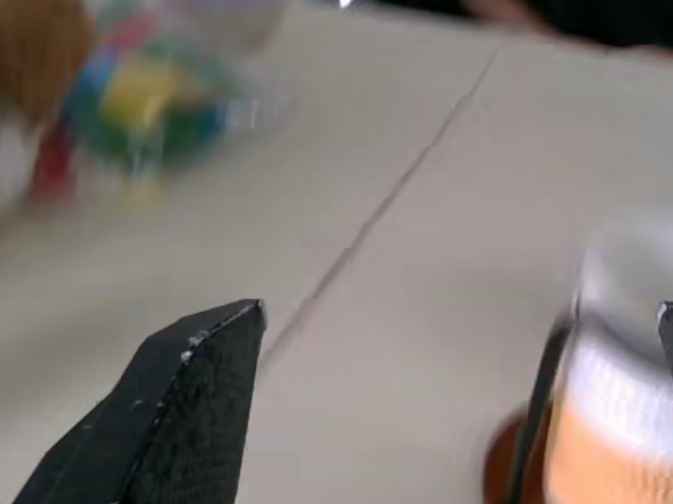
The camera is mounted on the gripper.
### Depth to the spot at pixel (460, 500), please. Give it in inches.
9.7 inches

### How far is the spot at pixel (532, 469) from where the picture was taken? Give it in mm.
246 millimeters

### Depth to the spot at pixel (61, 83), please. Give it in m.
0.341 meters

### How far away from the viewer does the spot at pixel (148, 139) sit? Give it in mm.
417 millimeters

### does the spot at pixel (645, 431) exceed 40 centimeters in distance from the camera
no

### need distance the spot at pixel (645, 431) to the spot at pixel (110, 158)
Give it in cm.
34.6 centimeters

